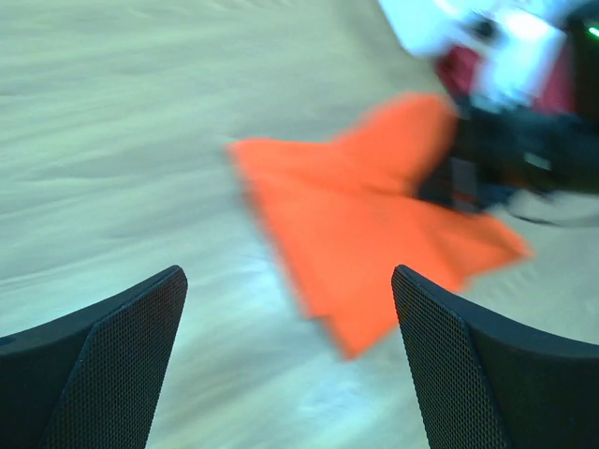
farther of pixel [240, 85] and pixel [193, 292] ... pixel [240, 85]
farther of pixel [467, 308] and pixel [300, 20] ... pixel [300, 20]
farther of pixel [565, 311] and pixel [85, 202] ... pixel [565, 311]
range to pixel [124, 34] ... 397 mm
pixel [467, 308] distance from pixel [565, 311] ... 469 mm
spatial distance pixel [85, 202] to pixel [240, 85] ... 209 mm
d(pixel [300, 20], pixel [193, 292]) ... 375 mm
